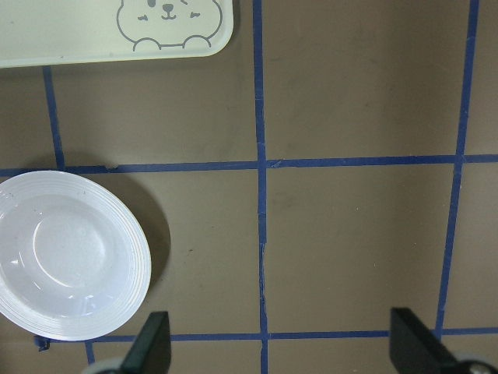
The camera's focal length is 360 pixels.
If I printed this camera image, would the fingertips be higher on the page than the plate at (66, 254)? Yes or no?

No.

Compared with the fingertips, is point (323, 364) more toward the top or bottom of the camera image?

Point (323, 364) is closer to the bottom edge than the fingertips.

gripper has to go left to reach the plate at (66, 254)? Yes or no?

Yes

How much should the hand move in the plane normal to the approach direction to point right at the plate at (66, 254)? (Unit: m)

You'd move 0.25 m to the left and 0.06 m down.

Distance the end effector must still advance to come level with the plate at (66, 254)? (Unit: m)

Looks like 0.30 m.

